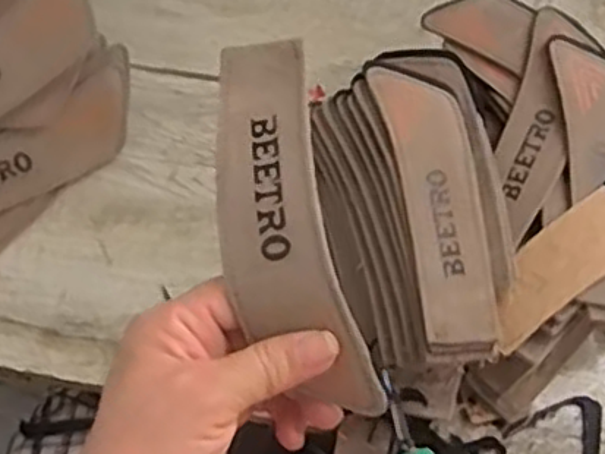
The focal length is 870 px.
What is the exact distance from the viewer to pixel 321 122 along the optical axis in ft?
1.672

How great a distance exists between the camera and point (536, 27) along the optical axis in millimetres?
532

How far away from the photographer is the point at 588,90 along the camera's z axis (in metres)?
0.512

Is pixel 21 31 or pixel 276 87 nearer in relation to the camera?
pixel 276 87

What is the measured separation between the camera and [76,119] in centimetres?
52.6

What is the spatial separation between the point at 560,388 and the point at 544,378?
0.025 m

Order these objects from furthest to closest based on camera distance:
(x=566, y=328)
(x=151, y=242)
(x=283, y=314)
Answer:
(x=151, y=242)
(x=566, y=328)
(x=283, y=314)

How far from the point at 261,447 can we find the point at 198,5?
30.4 centimetres

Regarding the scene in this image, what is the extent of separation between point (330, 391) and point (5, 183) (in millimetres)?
272

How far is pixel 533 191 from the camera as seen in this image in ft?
1.613

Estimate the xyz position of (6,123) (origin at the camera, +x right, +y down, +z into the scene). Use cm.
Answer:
(-17.2, -6.0, 51.1)

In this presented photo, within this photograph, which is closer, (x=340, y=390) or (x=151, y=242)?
(x=340, y=390)

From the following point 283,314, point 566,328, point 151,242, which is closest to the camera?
point 283,314

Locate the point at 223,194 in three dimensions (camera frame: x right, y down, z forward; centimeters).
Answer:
(-3.2, -1.3, 34.8)

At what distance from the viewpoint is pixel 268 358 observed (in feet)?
1.089

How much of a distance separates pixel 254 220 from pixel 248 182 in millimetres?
16

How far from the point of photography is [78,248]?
0.522m

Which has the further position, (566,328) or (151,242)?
(151,242)

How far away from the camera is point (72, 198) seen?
0.535 metres

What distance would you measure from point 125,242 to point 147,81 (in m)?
0.114

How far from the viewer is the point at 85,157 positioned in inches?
21.00

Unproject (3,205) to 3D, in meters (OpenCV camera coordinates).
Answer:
(-0.177, -0.013, 0.521)

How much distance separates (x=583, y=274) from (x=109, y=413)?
0.869ft
